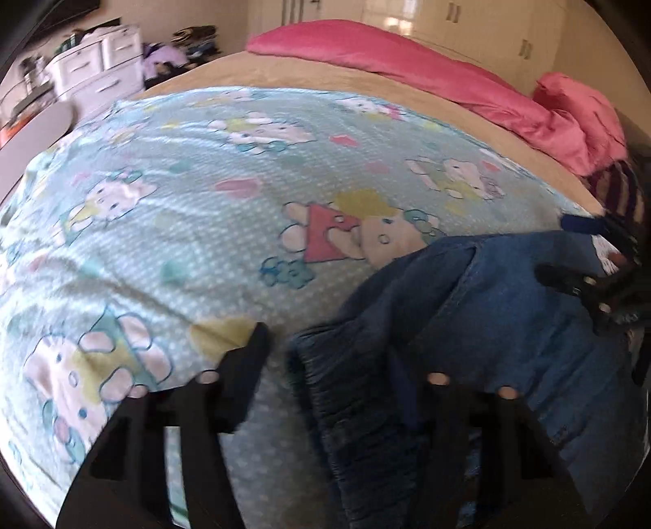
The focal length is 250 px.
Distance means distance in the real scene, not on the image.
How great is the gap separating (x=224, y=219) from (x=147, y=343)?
0.303ft

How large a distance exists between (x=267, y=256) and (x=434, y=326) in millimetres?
99

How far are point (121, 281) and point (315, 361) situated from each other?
0.128 metres

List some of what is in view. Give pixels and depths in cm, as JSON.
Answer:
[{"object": "blanket", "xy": [183, 228], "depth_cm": 14.8}]

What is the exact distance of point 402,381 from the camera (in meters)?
0.079

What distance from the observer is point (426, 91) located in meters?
0.546

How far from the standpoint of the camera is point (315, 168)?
201 millimetres

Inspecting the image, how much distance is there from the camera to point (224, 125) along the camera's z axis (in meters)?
0.241

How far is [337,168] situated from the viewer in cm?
20.5

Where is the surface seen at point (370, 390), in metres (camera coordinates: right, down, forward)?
(0.019, 0.050, 0.092)

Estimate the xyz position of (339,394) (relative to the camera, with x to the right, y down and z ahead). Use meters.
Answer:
(0.007, 0.052, 0.093)

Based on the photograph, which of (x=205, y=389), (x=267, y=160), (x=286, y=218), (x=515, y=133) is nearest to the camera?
(x=205, y=389)

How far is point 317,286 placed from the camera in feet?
0.445

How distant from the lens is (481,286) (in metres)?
0.125

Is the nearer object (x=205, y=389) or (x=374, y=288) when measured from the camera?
(x=205, y=389)

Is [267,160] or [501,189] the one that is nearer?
[267,160]

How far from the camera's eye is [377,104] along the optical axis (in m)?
0.320

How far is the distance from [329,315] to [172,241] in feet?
0.361
